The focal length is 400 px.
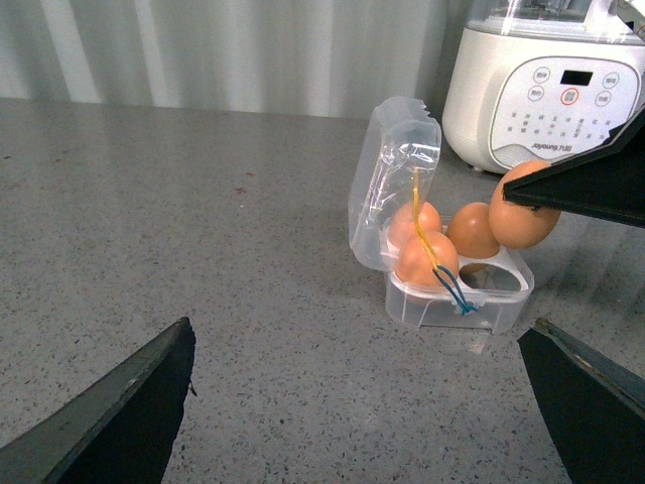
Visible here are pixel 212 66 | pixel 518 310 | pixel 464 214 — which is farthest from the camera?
pixel 212 66

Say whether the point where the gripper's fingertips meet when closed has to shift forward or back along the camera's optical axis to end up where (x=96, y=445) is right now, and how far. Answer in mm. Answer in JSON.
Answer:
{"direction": "back", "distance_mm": 39}

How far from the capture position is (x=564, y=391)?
3.38 inches

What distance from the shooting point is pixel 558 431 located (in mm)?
88

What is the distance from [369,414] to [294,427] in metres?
0.041

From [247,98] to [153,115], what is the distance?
16.8cm

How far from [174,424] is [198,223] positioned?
0.315 m

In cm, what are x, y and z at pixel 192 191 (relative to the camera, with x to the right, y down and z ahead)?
(-14.4, -6.4, 44.8)

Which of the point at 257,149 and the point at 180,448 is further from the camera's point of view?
the point at 257,149

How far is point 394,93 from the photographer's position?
71.3cm

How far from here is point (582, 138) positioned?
1.495ft

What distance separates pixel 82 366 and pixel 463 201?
0.397 metres

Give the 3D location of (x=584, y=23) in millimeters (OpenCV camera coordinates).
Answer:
(299, -256, 455)

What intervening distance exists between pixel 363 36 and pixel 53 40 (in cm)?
54.2

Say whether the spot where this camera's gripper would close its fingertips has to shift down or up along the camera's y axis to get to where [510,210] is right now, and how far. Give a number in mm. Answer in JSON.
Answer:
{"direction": "up", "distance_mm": 44}

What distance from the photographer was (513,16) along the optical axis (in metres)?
0.464

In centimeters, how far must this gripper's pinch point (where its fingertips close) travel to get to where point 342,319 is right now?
17.9

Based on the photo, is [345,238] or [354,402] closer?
[354,402]

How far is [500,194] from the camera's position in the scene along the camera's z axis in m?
0.250

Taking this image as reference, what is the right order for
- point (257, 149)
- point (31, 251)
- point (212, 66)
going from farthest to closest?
point (212, 66) > point (257, 149) > point (31, 251)

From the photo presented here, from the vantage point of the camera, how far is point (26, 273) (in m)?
0.308

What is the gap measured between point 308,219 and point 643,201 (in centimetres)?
26.8

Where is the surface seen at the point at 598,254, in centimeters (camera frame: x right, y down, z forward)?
(25.9, 0.6, 37.4)

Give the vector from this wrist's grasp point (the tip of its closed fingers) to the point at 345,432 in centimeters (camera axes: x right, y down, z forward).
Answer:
(0.3, 7.4, 10.5)

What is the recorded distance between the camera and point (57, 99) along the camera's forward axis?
75.8 centimetres

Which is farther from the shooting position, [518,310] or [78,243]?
[78,243]

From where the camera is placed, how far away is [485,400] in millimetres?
227
